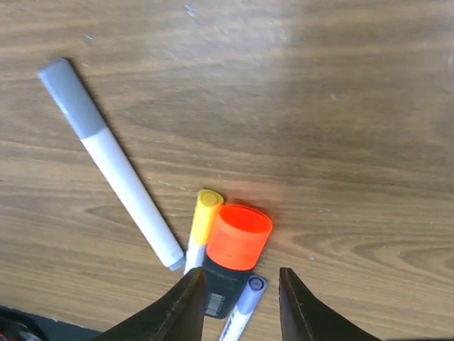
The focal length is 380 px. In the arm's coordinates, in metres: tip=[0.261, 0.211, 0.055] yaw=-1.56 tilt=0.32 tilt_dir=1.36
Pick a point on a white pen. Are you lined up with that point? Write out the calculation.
White pen: pixel (58, 77)
Where the gripper would land: (265, 221)
Offset right in the picture ≈ -0.085 m
Offset up in the picture ≈ 0.058 m
Picture right, in the arm's axes = (cos(yaw), sin(yaw)) = (cos(-1.56), sin(-1.56)) = (0.011, -1.000)
Picture up, in the arm's axes = (-sin(yaw), cos(yaw)) = (1.000, 0.011)
Move = offset right × picture right + offset up × picture up = -0.085 × (0.011, -1.000) + 0.058 × (1.000, 0.011) = (0.057, 0.086) m
New position = tip + move = (0.261, 0.211) + (0.057, 0.086) = (0.318, 0.297) m
Distance to move = √(0.057² + 0.086²) = 0.103 m
Lined up (within 0.02 m)? 0.103 ≥ 0.02, so no
